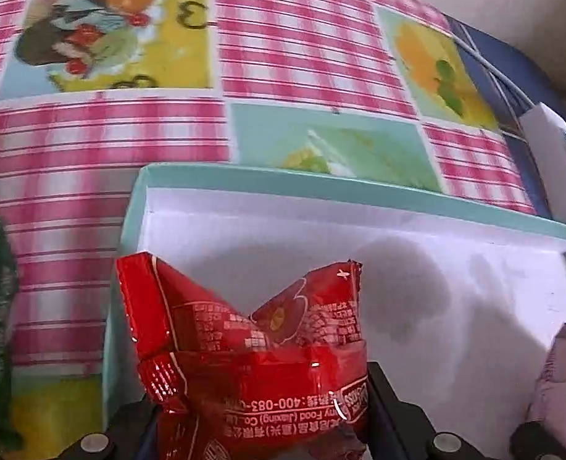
<question>If I'm looking through this camera, how far away is the surface at (218, 153)?</question>
<answer>Depth: 6.8 in.</answer>
<question>From this vantage point, how far off is the crumpled red snack packet at (250, 362)?</question>
<answer>The camera is 3.2 in from the crumpled red snack packet at (250, 362).</answer>
<question>what depth is the surface at (212, 297) at</question>
<answer>Roughly 3.7 in.</answer>
<question>What is the Euclidean distance between the pink checked tablecloth at (281, 35) and the surface at (212, 297)?</question>
<answer>They're about 7.5 in apart.</answer>
<question>quick q: the surface at (484, 117) under 20 in from the cam?</question>
<answer>yes</answer>
